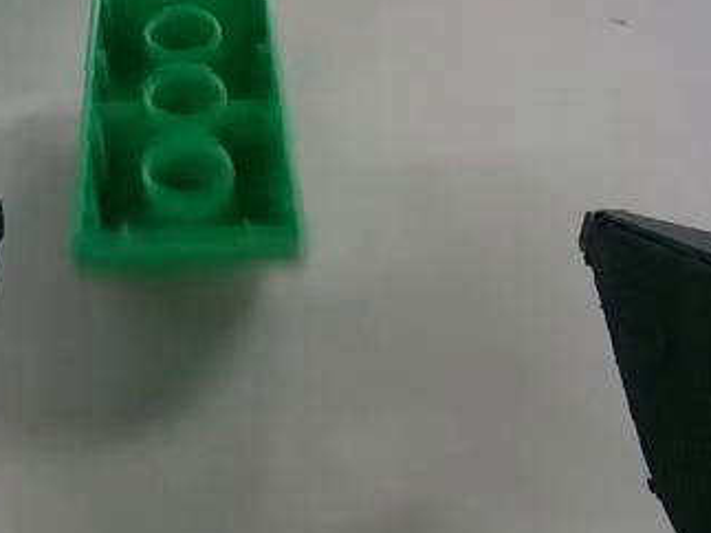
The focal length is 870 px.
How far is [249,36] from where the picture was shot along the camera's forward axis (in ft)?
0.51

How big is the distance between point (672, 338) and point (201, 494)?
0.230 ft

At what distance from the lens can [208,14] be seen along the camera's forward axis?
0.15 meters

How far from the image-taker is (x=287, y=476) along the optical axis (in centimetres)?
13.0

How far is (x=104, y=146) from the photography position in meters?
0.14

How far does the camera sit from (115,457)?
0.13 m

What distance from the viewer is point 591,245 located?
10.5cm

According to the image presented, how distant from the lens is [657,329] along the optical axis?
0.299 feet

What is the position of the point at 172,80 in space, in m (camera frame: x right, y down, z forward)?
(-0.031, -0.031, 0.141)

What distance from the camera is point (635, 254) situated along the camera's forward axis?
95 millimetres

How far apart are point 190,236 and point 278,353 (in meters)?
0.03

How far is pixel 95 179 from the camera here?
0.13 meters

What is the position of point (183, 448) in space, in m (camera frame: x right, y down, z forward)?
(-0.026, 0.027, 0.131)

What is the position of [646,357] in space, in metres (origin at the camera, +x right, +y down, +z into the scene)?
(0.029, 0.009, 0.094)
